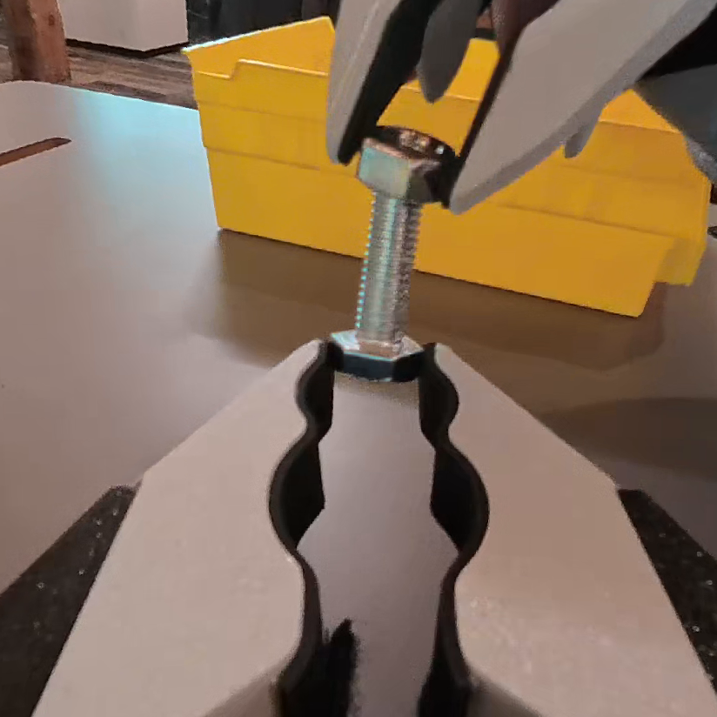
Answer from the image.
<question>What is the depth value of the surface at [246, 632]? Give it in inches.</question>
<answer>2.8 in</answer>
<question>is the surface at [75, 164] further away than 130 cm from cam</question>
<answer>no</answer>
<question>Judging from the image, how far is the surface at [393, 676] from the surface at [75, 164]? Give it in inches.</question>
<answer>18.9 in</answer>
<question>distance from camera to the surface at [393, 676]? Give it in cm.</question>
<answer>19.0 cm</answer>
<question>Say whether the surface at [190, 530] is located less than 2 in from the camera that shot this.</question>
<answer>no</answer>
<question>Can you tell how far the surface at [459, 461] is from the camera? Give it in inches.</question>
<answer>3.9 in</answer>
